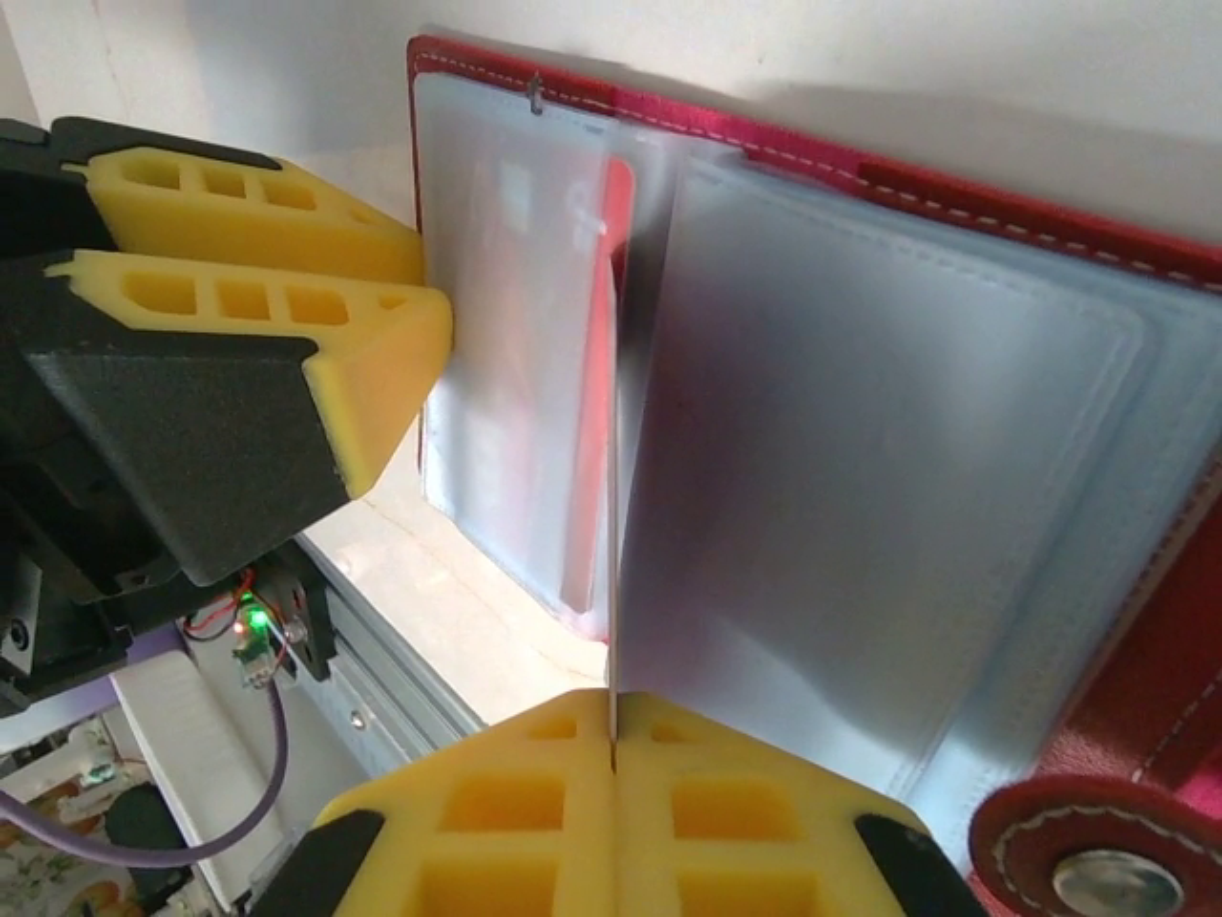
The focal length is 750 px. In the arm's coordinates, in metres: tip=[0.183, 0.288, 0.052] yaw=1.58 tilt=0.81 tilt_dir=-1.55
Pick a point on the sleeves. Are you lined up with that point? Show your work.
Sleeves: at (860, 497)
Where the gripper would land if lowered vertically: (784, 604)
Gap right in the picture: about 0.009 m
Gap up in the picture: about 0.023 m
Picture right, in the arm's axes = (cos(yaw), sin(yaw)) = (cos(1.58), sin(1.58)) = (-0.009, 1.000)
Picture up, in the arm's axes = (-sin(yaw), cos(yaw)) = (-1.000, -0.009)
Move = gap right * picture right + gap up * picture up = 0.009 * (-0.009, 1.000) + 0.023 * (-1.000, -0.009) = (-0.023, 0.009) m
Goal = tip + move = (0.183, 0.288) + (-0.023, 0.009) = (0.160, 0.297) m
Length of the move = sqrt((-0.023)^2 + 0.009^2) = 0.025 m
Lined up (within 0.02 m)? 0.025 >= 0.02, so no
